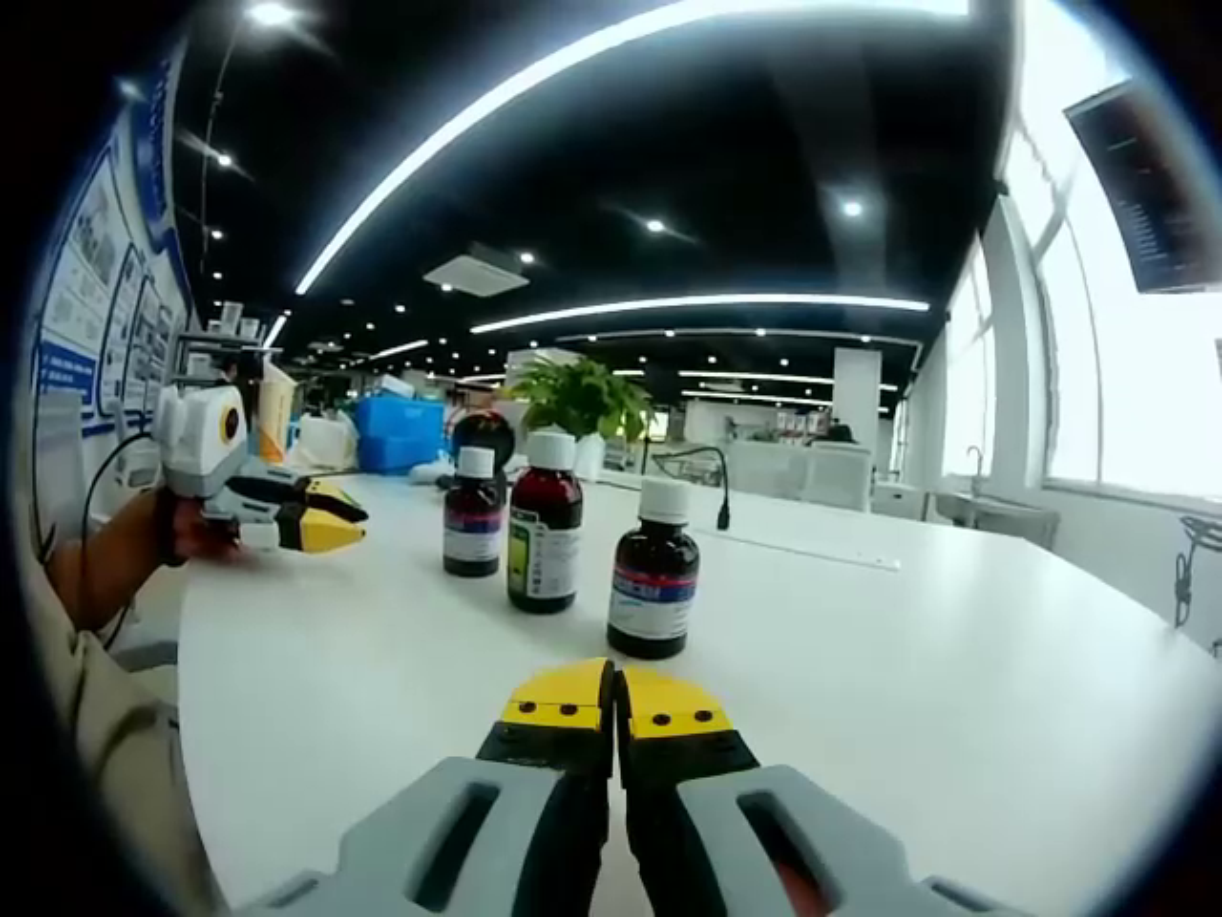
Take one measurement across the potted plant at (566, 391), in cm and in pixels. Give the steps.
Actual size ≈ 27.6 cm
Endpoints: (535, 363), (614, 436)
Size in pixels = √((614 - 535)² + (436 - 363)²) = 108 px
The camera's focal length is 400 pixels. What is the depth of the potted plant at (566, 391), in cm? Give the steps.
Distance = focal length · actual size / size in pixels = 400 · 27.6 / 108 = 102.2 cm
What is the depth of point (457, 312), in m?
5.094
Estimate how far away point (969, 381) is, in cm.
252.8
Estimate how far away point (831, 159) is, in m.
1.780
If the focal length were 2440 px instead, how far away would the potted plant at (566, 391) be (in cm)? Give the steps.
Distance = focal length · actual size / size in pixels = 2440 · 27.6 / 108 = 623.6 cm
